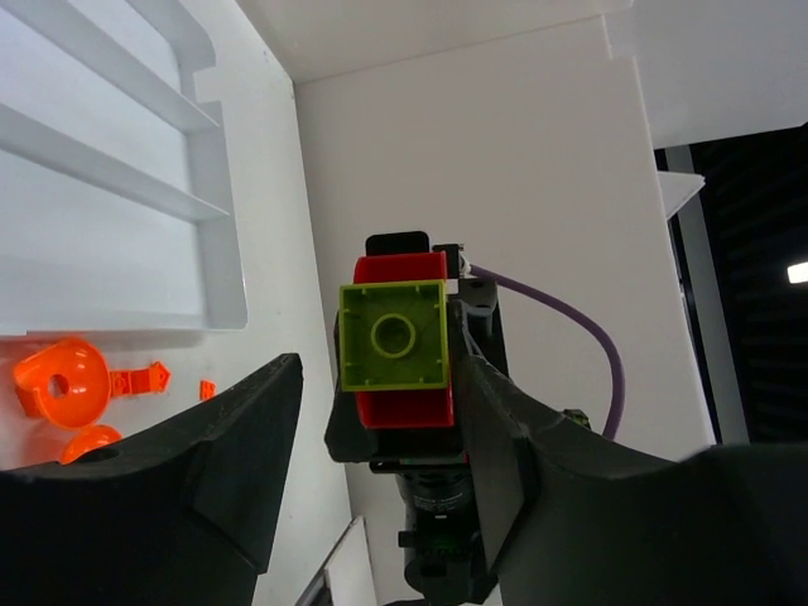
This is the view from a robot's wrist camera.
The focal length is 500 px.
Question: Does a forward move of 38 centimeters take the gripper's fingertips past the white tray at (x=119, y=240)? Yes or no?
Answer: Yes

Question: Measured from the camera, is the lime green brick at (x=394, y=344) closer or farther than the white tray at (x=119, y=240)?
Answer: Closer

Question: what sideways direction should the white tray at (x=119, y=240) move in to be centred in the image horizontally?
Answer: Right

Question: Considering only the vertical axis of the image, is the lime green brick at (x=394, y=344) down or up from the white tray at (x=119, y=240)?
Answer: Down

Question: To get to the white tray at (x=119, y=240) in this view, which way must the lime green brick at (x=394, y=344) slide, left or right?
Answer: Left

